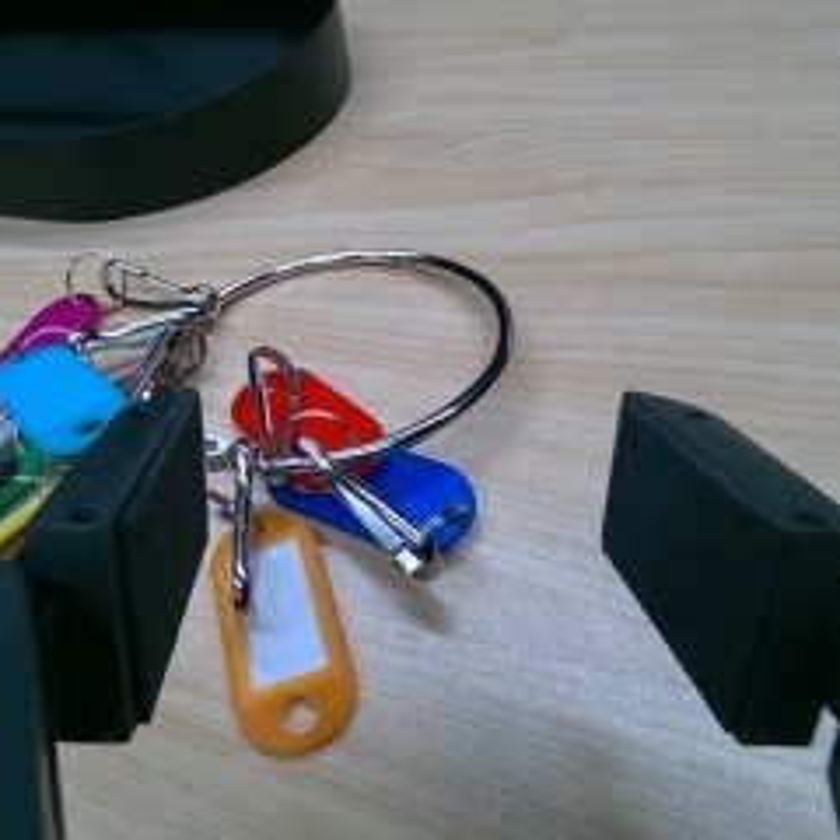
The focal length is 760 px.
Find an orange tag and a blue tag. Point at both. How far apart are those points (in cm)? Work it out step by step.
Orange tag: at (292, 673), depth ≈ 13.3 cm
Blue tag: at (54, 393), depth ≈ 17.0 cm
Difference across the image ≈ 7.5 cm
Depth difference = 17.0 − 13.3 = 3.7 cm
Straight-line distance = √(difference across the image² + depth difference²) = √(7.5² + 3.7²) = 8.4 cm
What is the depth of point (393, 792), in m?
0.120
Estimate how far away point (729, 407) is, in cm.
15.8
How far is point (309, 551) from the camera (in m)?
0.148
